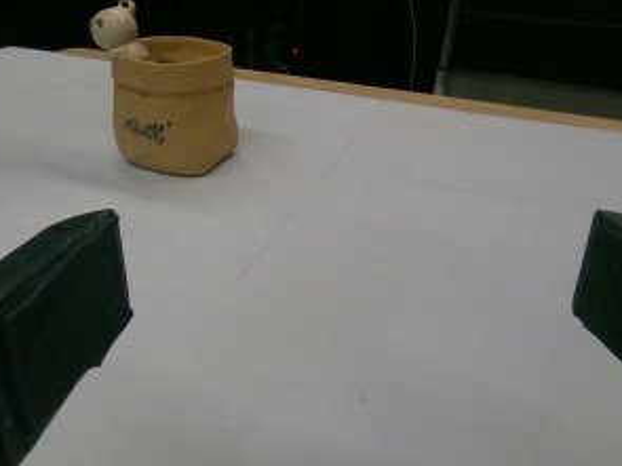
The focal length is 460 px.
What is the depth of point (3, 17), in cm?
127.5
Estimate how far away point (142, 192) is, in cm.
29.3
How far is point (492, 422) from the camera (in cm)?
16.2
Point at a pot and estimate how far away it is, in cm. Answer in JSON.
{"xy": [173, 104], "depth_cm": 28.2}
